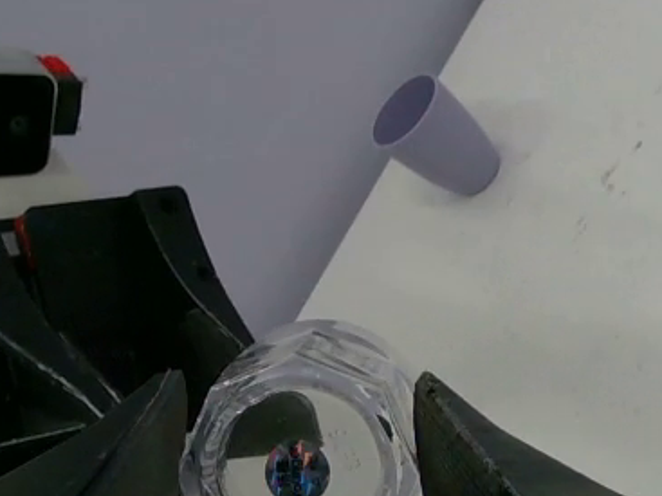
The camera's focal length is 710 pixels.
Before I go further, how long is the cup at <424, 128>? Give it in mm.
Approximately 119mm.

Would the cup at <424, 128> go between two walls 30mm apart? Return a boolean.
False

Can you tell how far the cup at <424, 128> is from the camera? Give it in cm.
Approximately 58.9cm.

